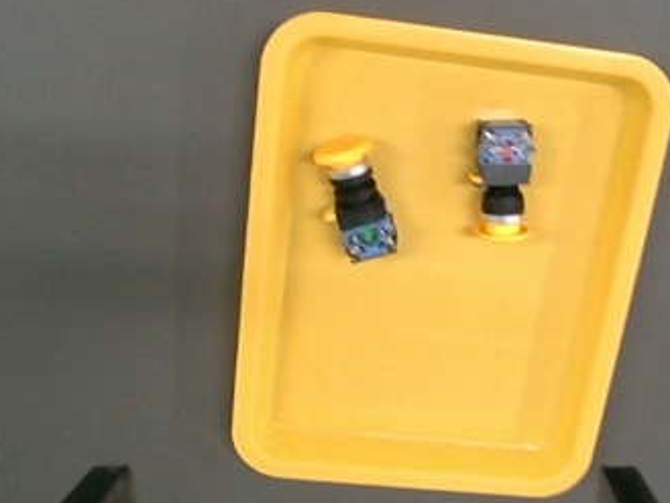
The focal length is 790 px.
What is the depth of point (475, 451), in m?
0.61
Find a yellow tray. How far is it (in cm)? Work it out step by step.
Location: (438, 398)
Opposite edges: (246, 237), (634, 286)
Size in pixels = √((634 − 246)² + (286 − 237)²) = 391 px
Actual size ≈ 26.7 cm
Distance from the camera = focal length × actual size / size in pixels = 790 × 26.7 / 391 = 53.9 cm
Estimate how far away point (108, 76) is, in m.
0.51
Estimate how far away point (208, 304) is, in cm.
56.4
